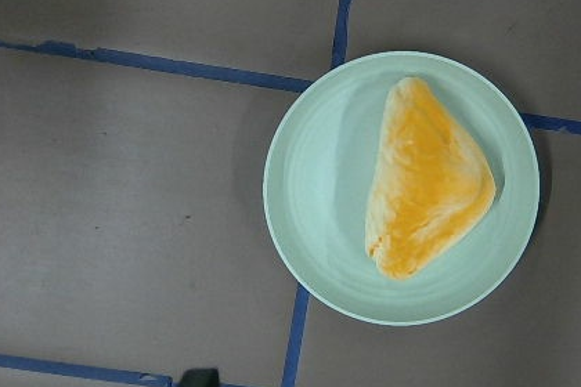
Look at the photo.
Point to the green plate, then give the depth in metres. [321, 190], 0.478 meters
